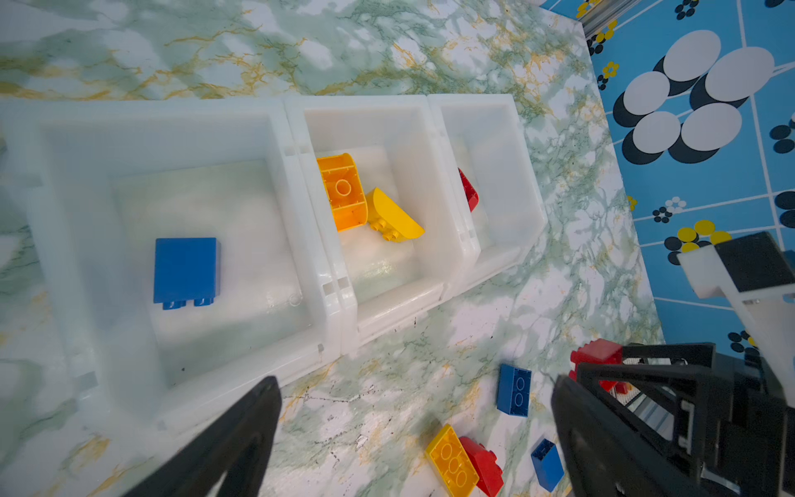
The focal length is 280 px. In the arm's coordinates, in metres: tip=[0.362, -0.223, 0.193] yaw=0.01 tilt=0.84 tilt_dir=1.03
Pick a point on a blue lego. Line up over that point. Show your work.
Blue lego: pixel (186, 257)
Going straight down, the gripper lands at: (323, 341)
Gap right in the picture ≈ -0.088 m
Gap up in the picture ≈ 0.054 m
Picture right, in the arm's axes = (cos(yaw), sin(yaw)) = (cos(0.01), sin(0.01)) = (1.000, 0.010)
Picture up, in the arm's axes = (-sin(yaw), cos(yaw)) = (-0.010, 1.000)
Move = gap right * picture right + gap up * picture up = -0.088 * (1.000, 0.010) + 0.054 * (-0.010, 1.000) = (-0.089, 0.053) m
New position = tip + move = (0.362, -0.223) + (-0.089, 0.053) = (0.273, -0.170) m
Distance to move = sqrt((-0.089)^2 + 0.053^2) = 0.104 m
Already lined up (within 0.02 m)? 0.104 >= 0.02, so no
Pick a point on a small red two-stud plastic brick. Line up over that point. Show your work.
Small red two-stud plastic brick: pixel (484, 459)
Going straight down, the gripper lands at: (323, 341)
Gap right in the picture ≈ 0.170 m
Gap up in the picture ≈ -0.120 m
Picture right, in the arm's axes = (cos(yaw), sin(yaw)) = (cos(0.01), sin(0.01)) = (1.000, 0.010)
Picture up, in the arm's axes = (-sin(yaw), cos(yaw)) = (-0.010, 1.000)
Move = gap right * picture right + gap up * picture up = 0.170 * (1.000, 0.010) + (-0.120) * (-0.010, 1.000) = (0.171, -0.118) m
New position = tip + move = (0.362, -0.223) + (0.171, -0.118) = (0.533, -0.341) m
Distance to move = sqrt(0.171^2 + (-0.118)^2) = 0.208 m
Already lined up (within 0.02 m)? 0.208 >= 0.02, so no
